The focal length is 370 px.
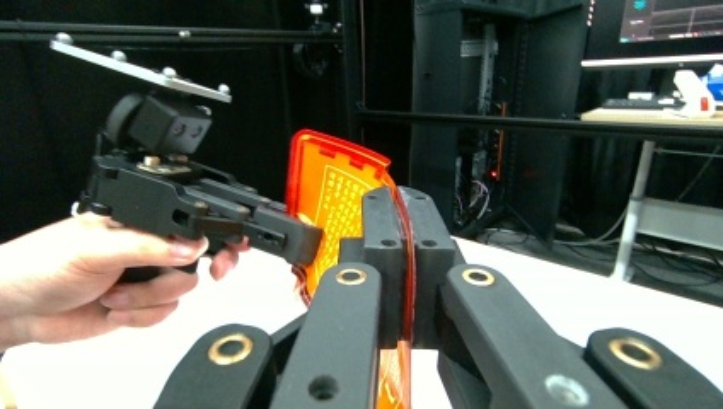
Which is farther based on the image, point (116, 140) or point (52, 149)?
point (52, 149)

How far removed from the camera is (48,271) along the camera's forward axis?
19.6 centimetres

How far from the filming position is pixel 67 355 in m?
0.40

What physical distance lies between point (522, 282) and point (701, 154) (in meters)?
1.50

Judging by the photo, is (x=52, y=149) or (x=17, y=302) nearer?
(x=17, y=302)

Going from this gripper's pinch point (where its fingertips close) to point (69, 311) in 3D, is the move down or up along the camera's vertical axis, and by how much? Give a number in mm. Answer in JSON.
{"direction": "down", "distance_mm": 54}

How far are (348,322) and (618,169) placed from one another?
80.60 inches

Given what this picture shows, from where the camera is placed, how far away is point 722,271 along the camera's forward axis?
1576 mm

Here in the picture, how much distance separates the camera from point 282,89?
147.7 cm

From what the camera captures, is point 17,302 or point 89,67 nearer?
point 17,302

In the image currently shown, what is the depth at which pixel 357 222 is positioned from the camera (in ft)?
0.59

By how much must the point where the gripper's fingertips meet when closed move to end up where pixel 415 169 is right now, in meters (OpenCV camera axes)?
(0.237, -0.169, 1.541)

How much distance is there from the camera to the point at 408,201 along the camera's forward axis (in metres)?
0.11

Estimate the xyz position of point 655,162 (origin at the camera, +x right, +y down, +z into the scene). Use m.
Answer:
(1.227, -0.178, 1.522)

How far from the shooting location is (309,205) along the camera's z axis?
20.8 centimetres

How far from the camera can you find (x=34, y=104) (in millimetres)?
945

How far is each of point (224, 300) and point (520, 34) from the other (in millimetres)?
1905

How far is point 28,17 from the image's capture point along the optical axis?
2.972 ft

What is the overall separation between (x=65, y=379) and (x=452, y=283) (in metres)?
0.46

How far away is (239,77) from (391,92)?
1.983 feet

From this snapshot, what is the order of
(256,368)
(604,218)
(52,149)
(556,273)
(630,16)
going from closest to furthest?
(256,368), (556,273), (52,149), (630,16), (604,218)

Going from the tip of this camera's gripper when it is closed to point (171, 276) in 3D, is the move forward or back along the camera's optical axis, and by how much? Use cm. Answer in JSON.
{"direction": "forward", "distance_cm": 12.2}

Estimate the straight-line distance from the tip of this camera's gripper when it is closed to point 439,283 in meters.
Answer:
0.03

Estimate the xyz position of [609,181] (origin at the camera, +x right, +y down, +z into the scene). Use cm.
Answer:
(118.8, -11.5, 174.9)

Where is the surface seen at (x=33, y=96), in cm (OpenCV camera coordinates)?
(-83.6, -28.0, 94.1)

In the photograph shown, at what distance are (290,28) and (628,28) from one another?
1197mm

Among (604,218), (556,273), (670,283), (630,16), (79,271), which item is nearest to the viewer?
(79,271)
